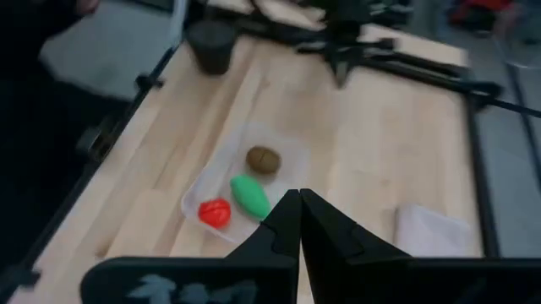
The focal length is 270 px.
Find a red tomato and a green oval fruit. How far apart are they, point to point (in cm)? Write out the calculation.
Red tomato: pixel (215, 209), depth ≈ 42.4 cm
Green oval fruit: pixel (247, 189), depth ≈ 45.1 cm
Difference in the image plane ≈ 5.5 cm
Depth difference = 45.1 - 42.4 = 2.7 cm
Straight-line distance = √(difference in the image plane² + depth difference²) = √(5.5² + 2.7²) = 6.1 cm
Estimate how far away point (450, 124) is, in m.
0.635
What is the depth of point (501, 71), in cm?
204.4
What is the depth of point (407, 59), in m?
0.703
